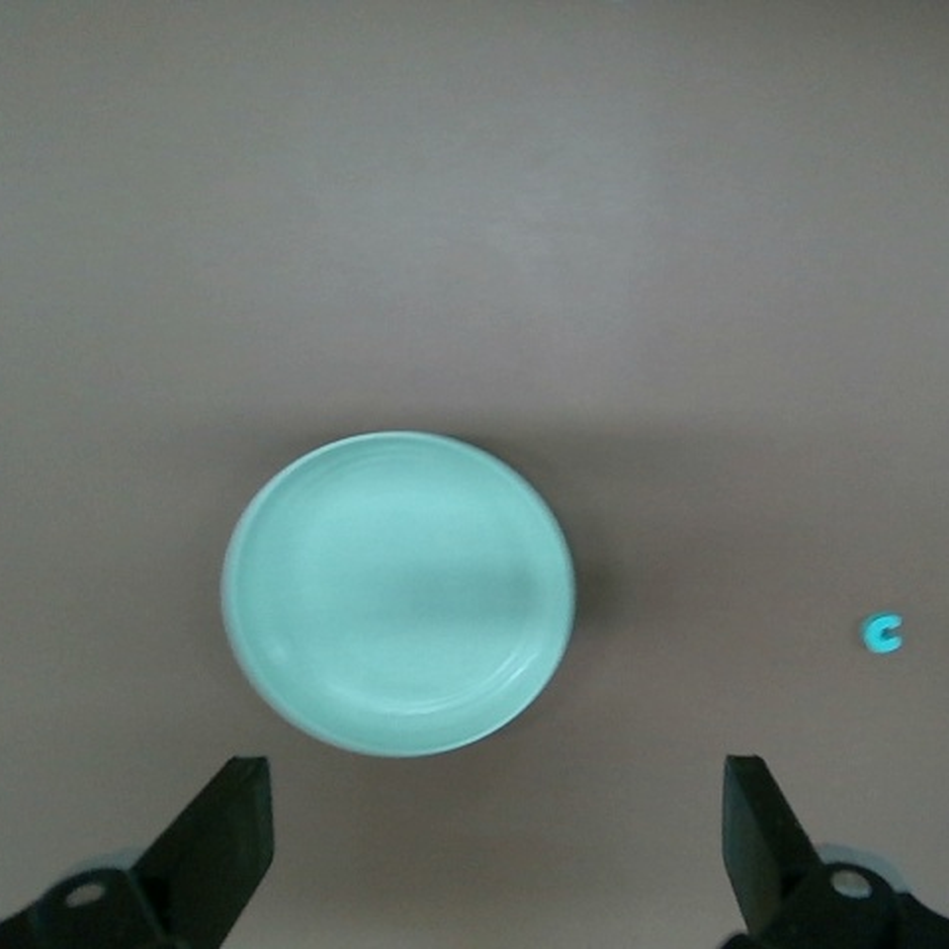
Q: find the forward offset of the green plate at [398, 592] from the fingertips along the gripper's pointing direction
(Unit: inches) Format: JSON
A: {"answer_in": 11.6}
Q: Would the gripper have to move left or right to meet the green plate at [398, 592]? Format: JSON
A: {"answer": "left"}
